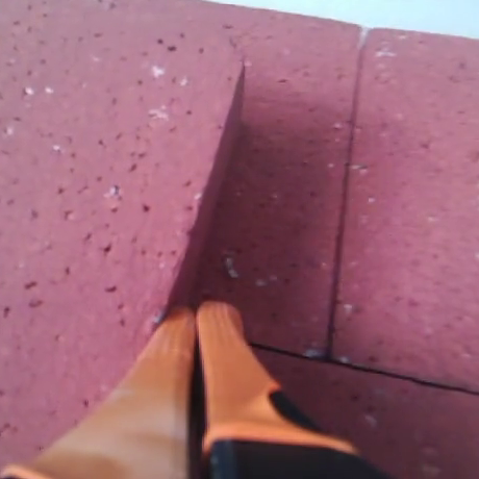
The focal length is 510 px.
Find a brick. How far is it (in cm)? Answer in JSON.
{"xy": [436, 299], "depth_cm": 15.3}
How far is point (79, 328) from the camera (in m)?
0.114
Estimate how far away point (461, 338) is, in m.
0.149
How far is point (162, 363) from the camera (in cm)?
8.8
